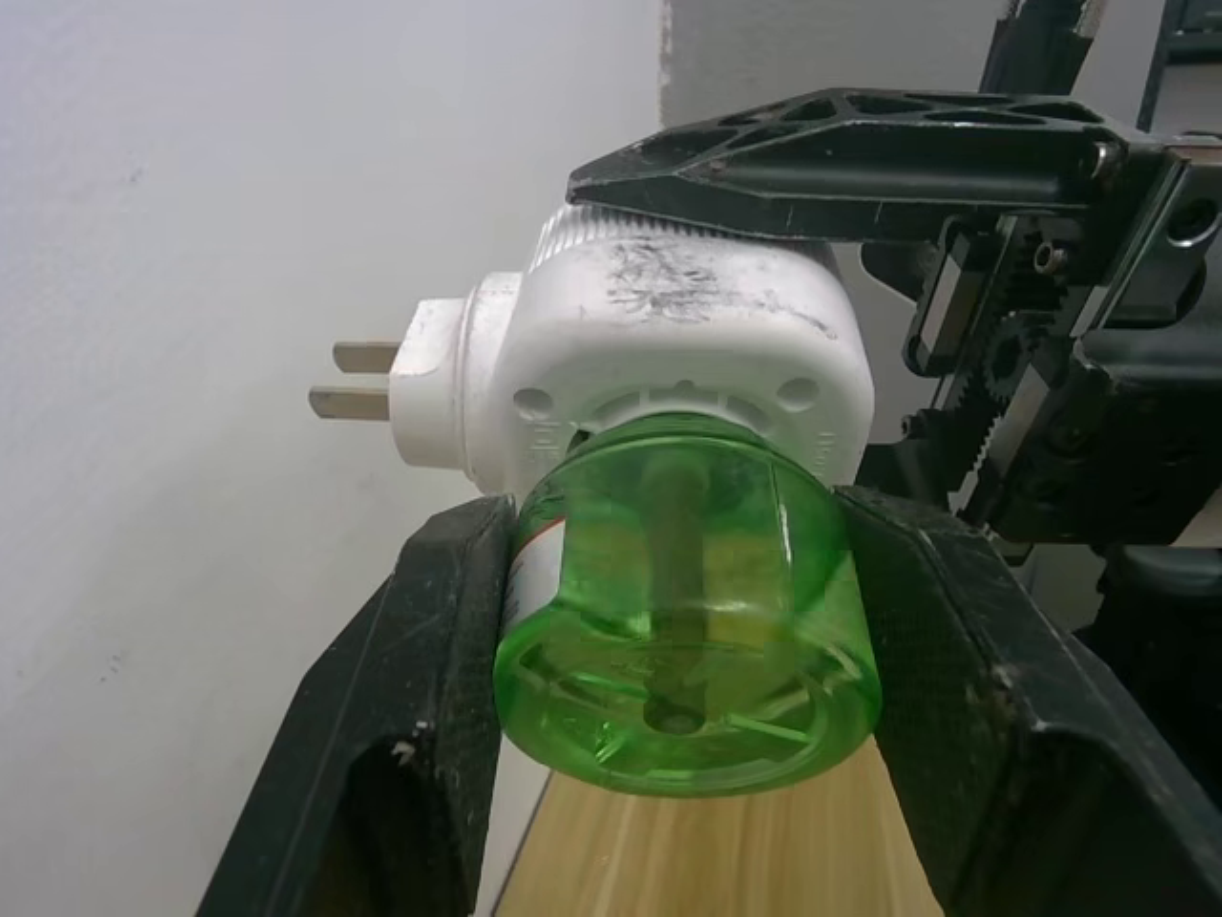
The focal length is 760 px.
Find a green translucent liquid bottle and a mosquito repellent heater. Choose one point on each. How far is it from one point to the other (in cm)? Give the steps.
Green translucent liquid bottle: pixel (686, 614), depth ≈ 6.9 cm
Mosquito repellent heater: pixel (671, 327), depth ≈ 8.5 cm
Difference in the image plane ≈ 2.9 cm
Depth difference = 8.5 - 6.9 = 1.6 cm
Distance = sqrt(difference in the image plane^2 + depth difference^2) = sqrt(2.9^2 + 1.6^2) = 3.3 cm
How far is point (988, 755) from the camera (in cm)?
6.1
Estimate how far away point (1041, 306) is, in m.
0.102
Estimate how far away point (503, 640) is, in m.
0.076
